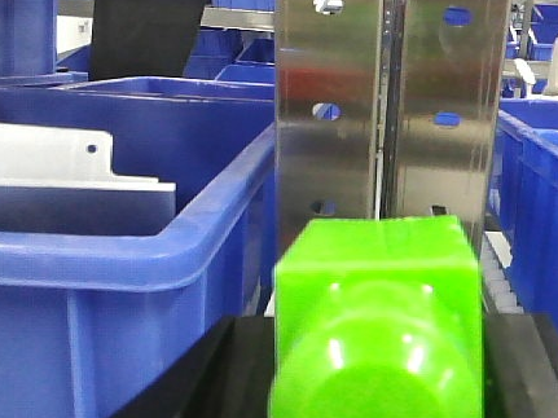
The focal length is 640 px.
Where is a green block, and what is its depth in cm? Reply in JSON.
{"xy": [377, 396], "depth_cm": 8.1}
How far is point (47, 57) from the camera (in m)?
1.06
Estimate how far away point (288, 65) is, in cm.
29.1
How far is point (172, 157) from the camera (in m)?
0.72
